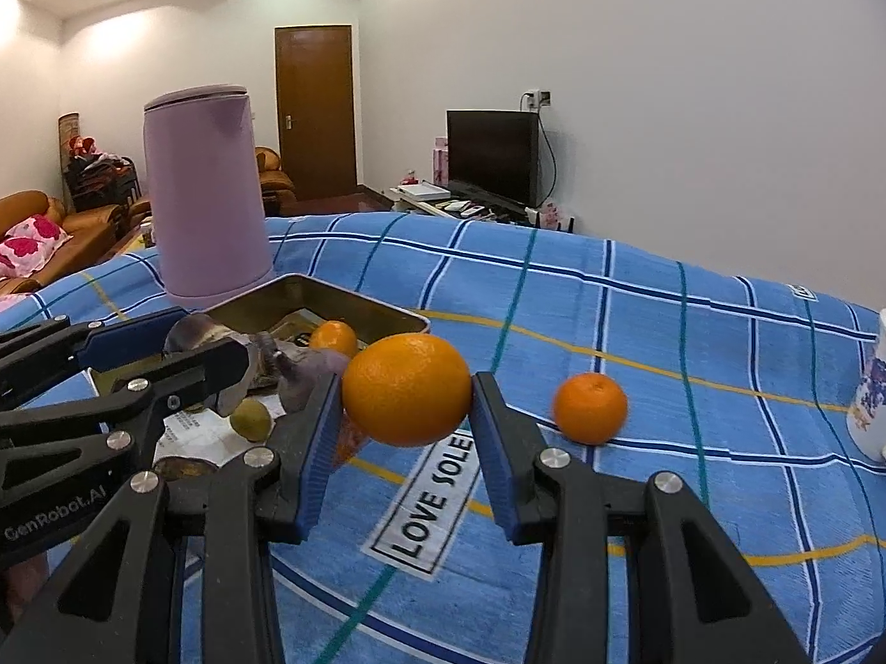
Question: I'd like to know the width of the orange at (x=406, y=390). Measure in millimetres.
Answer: Looks like 38 millimetres.

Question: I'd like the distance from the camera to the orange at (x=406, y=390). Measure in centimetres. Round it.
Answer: The camera is 10 centimetres from the orange at (x=406, y=390).

